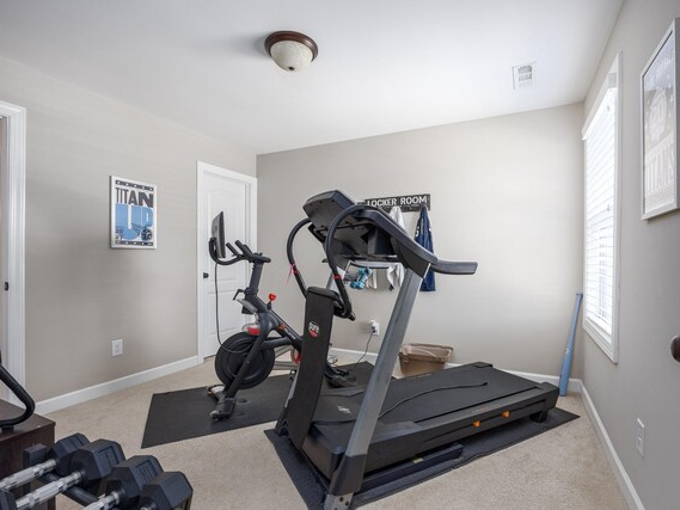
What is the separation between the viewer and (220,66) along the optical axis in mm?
2476

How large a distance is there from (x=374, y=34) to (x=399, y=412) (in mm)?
2218

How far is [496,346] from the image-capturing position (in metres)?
3.23

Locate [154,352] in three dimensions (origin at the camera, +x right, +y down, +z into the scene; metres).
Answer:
(-1.70, 0.90, 3.37)

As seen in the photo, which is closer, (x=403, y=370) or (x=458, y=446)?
(x=458, y=446)

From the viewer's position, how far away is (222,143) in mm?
4073

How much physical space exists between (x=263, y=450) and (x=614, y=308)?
6.94 ft

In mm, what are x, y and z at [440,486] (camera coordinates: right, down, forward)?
(498, 1144, 1743)

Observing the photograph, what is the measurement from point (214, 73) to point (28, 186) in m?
1.50

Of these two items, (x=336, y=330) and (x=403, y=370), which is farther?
(x=336, y=330)

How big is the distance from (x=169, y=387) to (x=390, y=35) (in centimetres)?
317

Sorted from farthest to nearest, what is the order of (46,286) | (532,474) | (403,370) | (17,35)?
1. (403,370)
2. (46,286)
3. (17,35)
4. (532,474)

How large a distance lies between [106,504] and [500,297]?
3139 millimetres

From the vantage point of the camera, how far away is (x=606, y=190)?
2193 mm

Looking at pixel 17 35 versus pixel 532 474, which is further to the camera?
pixel 17 35

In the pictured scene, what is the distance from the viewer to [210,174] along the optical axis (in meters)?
3.96

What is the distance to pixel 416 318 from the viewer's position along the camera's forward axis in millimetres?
3560

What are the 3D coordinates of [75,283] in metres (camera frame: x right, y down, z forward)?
(-2.00, 0.22, 2.82)

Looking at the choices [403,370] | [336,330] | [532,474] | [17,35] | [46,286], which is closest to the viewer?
[532,474]

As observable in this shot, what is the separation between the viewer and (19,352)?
250cm

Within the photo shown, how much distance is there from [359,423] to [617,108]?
6.85 ft

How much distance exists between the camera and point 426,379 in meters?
2.65

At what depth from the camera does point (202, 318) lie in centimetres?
384
